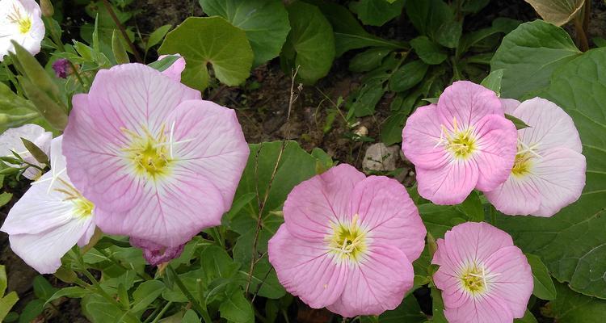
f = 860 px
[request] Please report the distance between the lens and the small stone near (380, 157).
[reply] It's about 37.5 centimeters away.
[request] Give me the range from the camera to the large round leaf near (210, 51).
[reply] The large round leaf near (210, 51) sits about 37.0 centimeters away.
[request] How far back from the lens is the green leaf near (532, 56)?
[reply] Somewhere near 34.8 centimeters.
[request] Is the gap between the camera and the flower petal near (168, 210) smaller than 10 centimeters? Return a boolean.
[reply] False
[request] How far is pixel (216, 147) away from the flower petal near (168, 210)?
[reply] They're about 2.2 centimeters apart.
